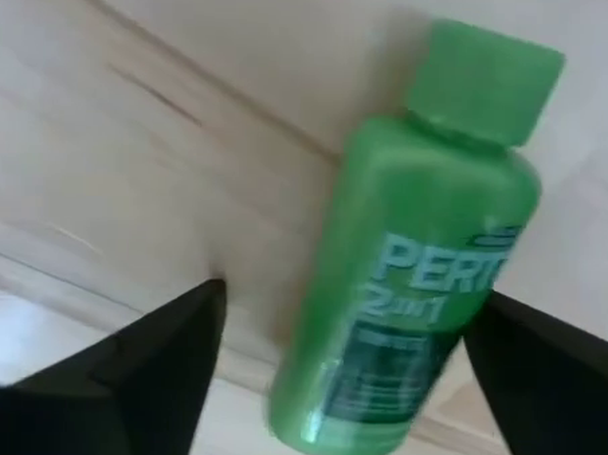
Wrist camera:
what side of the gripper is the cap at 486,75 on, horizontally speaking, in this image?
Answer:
Right.
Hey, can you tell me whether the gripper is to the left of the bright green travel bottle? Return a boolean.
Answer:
True
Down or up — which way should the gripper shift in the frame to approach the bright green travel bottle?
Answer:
Up.
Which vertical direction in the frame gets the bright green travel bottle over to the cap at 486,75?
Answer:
Up.
